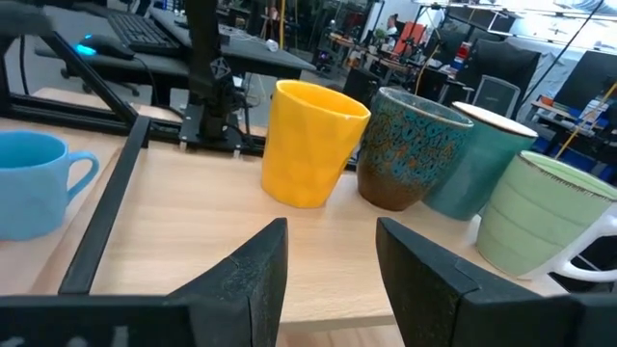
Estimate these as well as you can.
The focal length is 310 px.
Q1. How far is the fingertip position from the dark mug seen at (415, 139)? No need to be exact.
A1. 8 inches.

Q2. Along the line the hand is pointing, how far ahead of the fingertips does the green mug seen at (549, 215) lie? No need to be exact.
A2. 5 inches.

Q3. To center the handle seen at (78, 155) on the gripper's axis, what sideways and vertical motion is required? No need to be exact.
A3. 11 inches left, then 2 inches down.

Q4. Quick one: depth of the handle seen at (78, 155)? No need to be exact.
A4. 15 inches.

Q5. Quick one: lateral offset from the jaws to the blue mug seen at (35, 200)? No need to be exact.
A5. 12 inches left.

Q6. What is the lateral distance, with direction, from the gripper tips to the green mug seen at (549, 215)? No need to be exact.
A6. 8 inches right.

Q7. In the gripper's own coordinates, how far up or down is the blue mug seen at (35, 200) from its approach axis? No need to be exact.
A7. 3 inches down.

